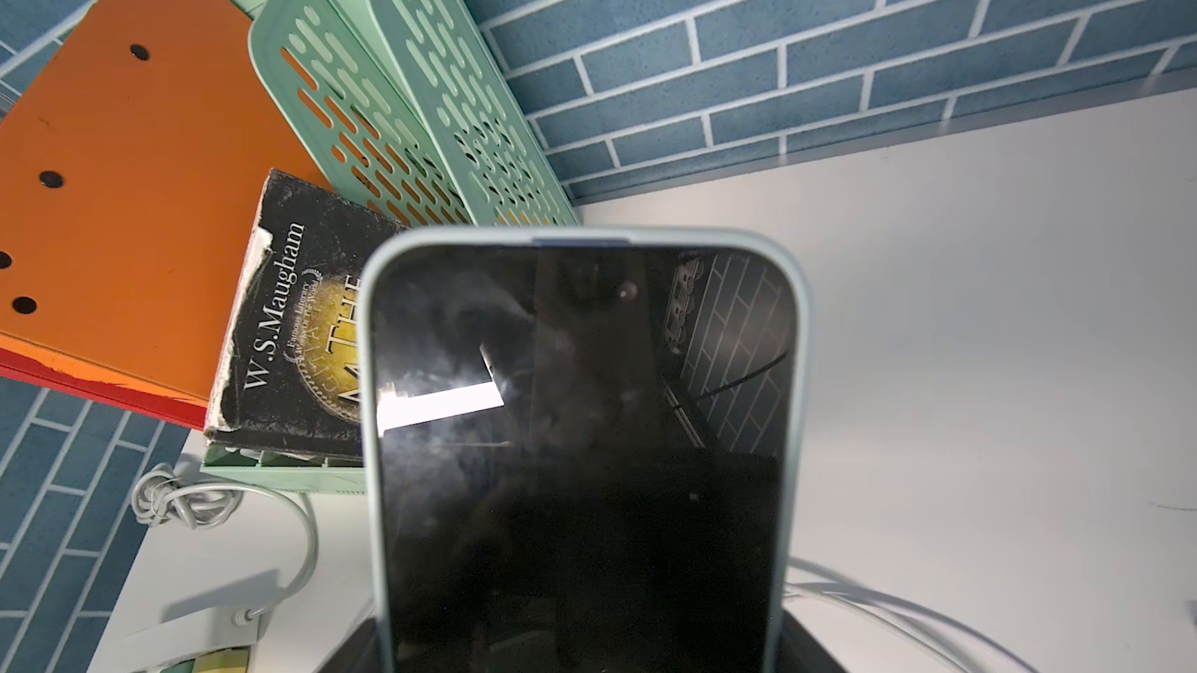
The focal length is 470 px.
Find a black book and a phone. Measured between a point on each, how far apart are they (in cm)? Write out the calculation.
Black book: pixel (286, 394), depth ~ 27.3 cm
Phone: pixel (563, 472), depth ~ 8.3 cm
Gap across the image ~ 16.2 cm
Depth gap = 27.3 - 8.3 = 19.0 cm
Straight-line distance = sqrt(gap across the image**2 + depth gap**2) = sqrt(16.2**2 + 19.0**2) = 25.0 cm
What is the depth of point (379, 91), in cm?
33.8
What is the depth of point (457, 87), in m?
0.289
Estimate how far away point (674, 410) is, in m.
0.081
